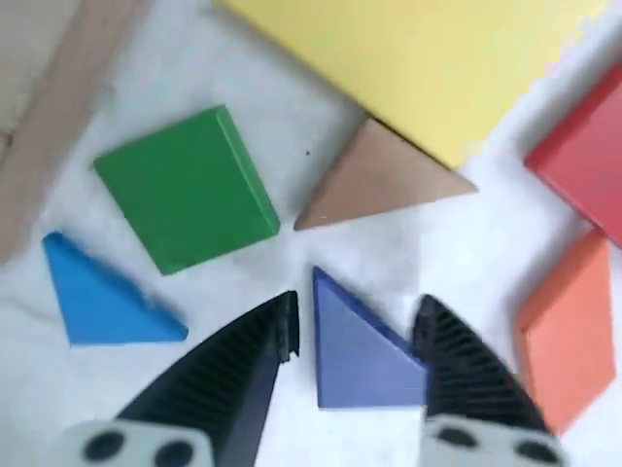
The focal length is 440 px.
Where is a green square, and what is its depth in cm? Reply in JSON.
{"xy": [185, 191], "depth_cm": 11.2}
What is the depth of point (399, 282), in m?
0.132
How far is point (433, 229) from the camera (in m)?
0.126
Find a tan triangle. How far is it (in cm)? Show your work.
Position in the image: (374, 180)
Endpoints: (364, 120), (385, 212)
Apparent size = √((385 - 364)² + (212 - 120)²) = 94 px
Physical size ≈ 2.5 cm
Depth = focal length × physical size / apparent size = 440 × 2.5 / 94 = 11.7 cm
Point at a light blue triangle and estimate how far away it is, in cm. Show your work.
Position in the image: (97, 296)
Endpoints: (74, 344), (122, 276)
Apparent size = √((122 - 74)² + (344 - 276)²) = 83 px
Physical size ≈ 2.5 cm
Depth = focal length × physical size / apparent size = 440 × 2.5 / 83 = 13.3 cm
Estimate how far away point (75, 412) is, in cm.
15.0
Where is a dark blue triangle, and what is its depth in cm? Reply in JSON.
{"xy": [354, 356], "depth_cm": 13.4}
